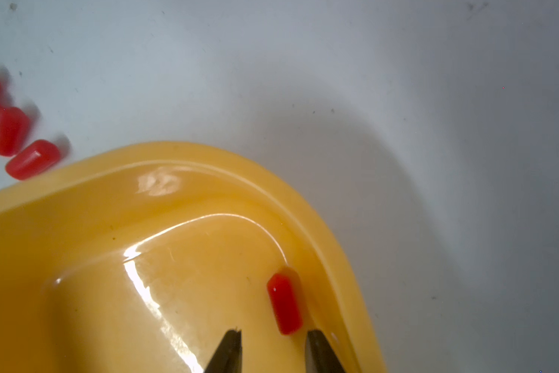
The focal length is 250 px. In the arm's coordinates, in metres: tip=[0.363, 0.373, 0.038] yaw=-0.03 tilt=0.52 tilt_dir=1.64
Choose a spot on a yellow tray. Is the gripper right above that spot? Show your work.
Yellow tray: at (84, 282)
Where the gripper would land: (272, 323)
Error right in the picture ≈ -0.089 m
Error up in the picture ≈ 0.015 m
Picture right, in the arm's axes = (cos(yaw), sin(yaw)) = (cos(-0.03), sin(-0.03)) = (1.000, -0.030)
Picture up, in the arm's axes = (-sin(yaw), cos(yaw)) = (0.030, 1.000)
Move = error right × picture right + error up × picture up = -0.089 × (1.000, -0.030) + 0.015 × (0.030, 1.000) = (-0.089, 0.018) m
Target = tip + move = (0.363, 0.373) + (-0.089, 0.018) = (0.274, 0.391) m
Length of the move = √((-0.089)² + 0.018²) = 0.091 m
Lined up (within 0.02 m)? 0.091 ≥ 0.02, so no
